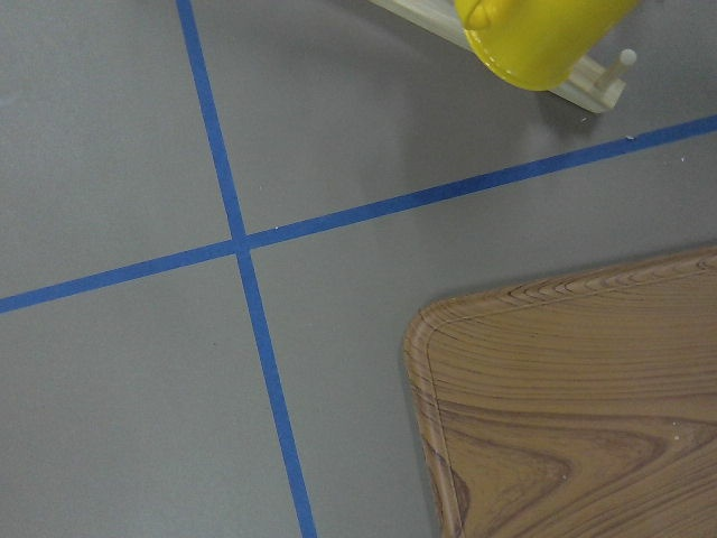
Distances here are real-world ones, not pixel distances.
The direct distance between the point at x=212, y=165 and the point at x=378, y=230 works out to 124 mm.
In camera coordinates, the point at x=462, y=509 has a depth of 328 mm.
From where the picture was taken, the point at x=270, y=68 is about 359 mm away.
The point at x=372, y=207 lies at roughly 352 mm from the camera.
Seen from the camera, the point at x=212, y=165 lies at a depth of 361 mm.
